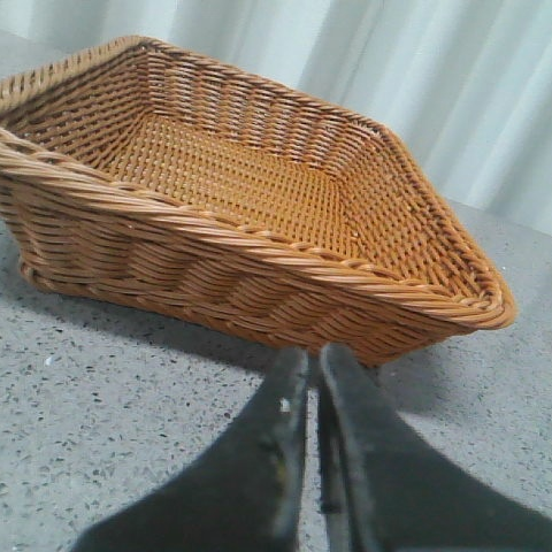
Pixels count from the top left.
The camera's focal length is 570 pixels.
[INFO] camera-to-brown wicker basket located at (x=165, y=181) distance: 14 inches
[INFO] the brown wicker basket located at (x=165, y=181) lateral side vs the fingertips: left
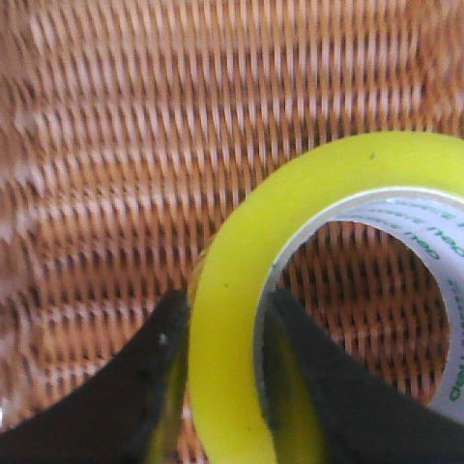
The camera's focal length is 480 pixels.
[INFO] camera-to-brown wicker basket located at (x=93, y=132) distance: 8 inches
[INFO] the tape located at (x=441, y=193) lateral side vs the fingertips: right
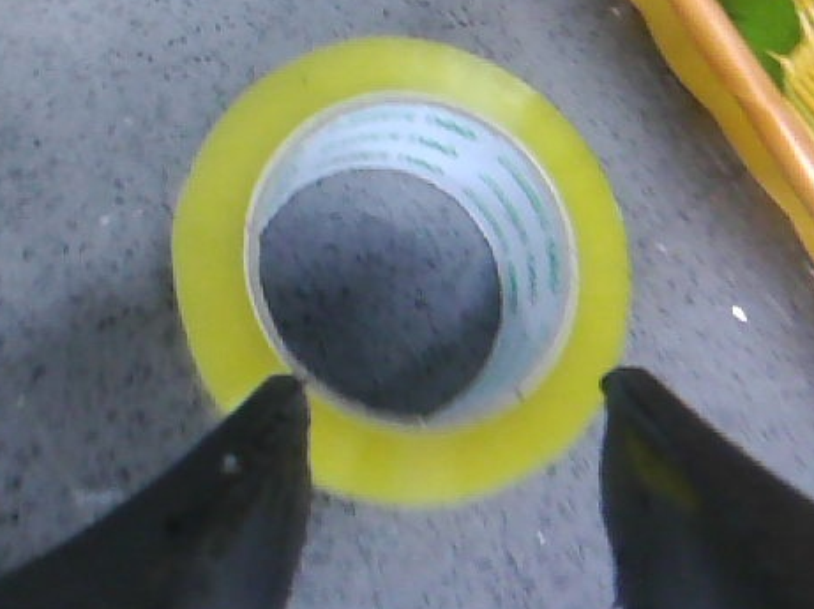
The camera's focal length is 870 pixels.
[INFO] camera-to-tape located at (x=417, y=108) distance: 9 inches
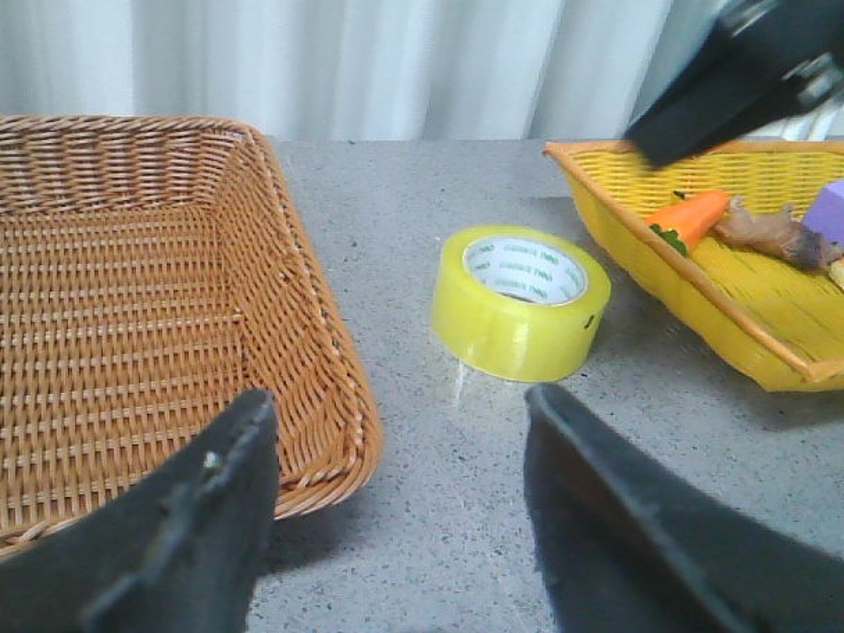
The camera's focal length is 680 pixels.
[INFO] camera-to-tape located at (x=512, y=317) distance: 16 inches
